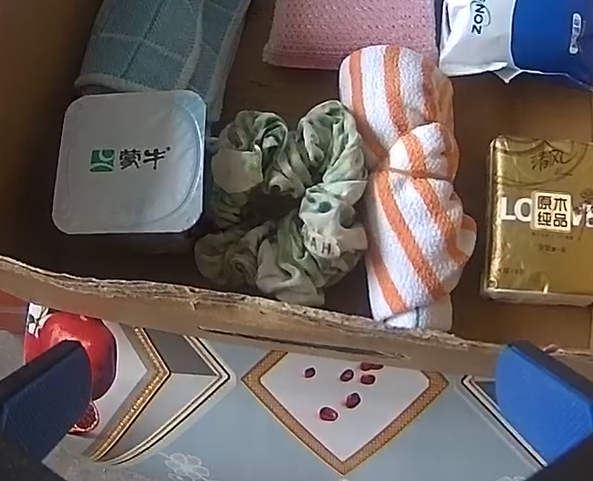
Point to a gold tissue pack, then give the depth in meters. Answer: x=548, y=222, 0.272 m
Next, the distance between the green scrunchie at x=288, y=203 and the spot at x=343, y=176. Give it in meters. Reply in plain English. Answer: It comes to 0.026 m.
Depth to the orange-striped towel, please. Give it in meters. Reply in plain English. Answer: About 0.268 m.
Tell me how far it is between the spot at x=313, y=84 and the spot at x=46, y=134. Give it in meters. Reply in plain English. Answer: Best guess: 0.133 m.
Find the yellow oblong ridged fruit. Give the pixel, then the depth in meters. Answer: I'd need a view that shows the yellow oblong ridged fruit, and this one doesn't.
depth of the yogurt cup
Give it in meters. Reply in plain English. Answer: Estimated at 0.255 m.
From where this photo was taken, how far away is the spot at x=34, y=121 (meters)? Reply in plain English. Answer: That's 0.269 m.
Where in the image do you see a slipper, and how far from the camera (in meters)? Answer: I don't see any slipper in this image.
